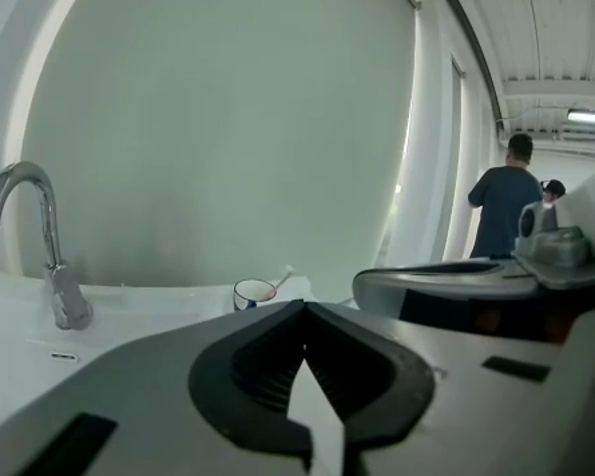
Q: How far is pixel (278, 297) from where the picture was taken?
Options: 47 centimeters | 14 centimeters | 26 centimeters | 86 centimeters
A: 47 centimeters
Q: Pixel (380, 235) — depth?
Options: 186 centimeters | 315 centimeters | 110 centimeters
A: 110 centimeters
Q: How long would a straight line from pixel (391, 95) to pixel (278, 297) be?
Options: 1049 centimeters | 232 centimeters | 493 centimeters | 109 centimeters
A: 109 centimeters
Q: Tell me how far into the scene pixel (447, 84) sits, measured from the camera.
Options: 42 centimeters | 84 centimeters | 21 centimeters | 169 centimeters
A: 84 centimeters
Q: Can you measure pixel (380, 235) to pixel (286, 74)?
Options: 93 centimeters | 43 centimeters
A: 93 centimeters
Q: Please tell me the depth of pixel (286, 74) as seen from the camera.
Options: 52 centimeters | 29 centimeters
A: 52 centimeters
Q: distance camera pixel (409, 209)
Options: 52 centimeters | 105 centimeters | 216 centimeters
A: 105 centimeters
